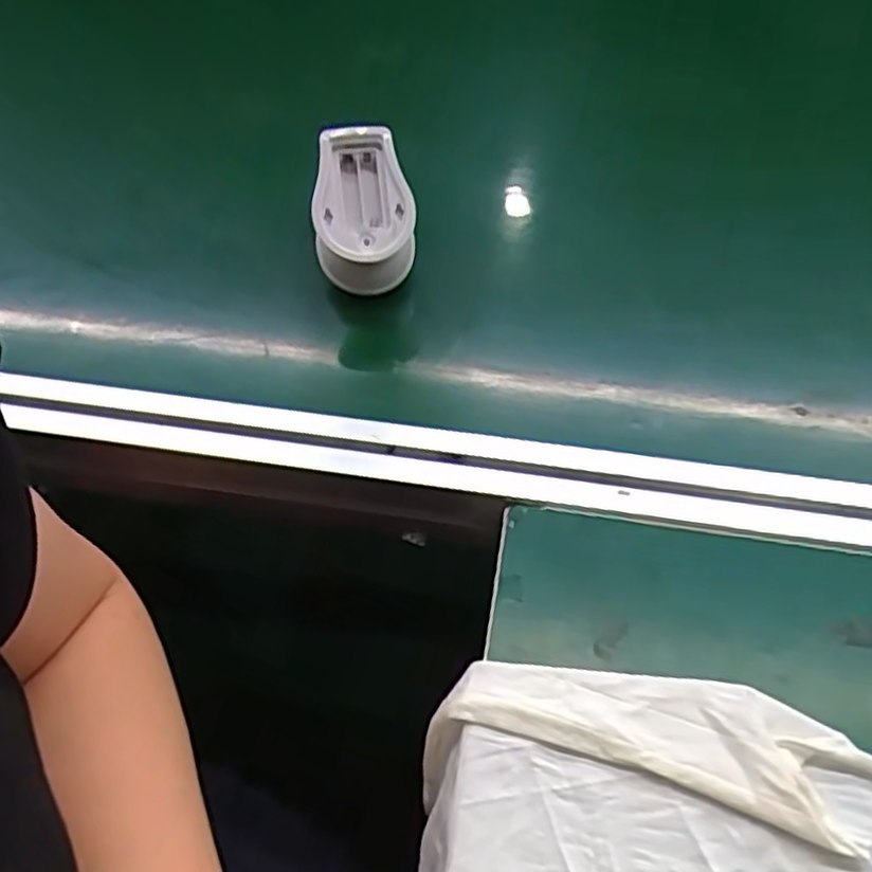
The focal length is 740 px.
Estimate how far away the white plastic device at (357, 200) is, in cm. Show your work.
Opposite edges: (363, 126), (363, 296)
Actual size ≈ 10.8 cm
Apparent size = 296 - 126 = 170 px
Distance from the camera = focal length × actual size / apparent size = 740 × 10.8 / 170 = 47.0 cm
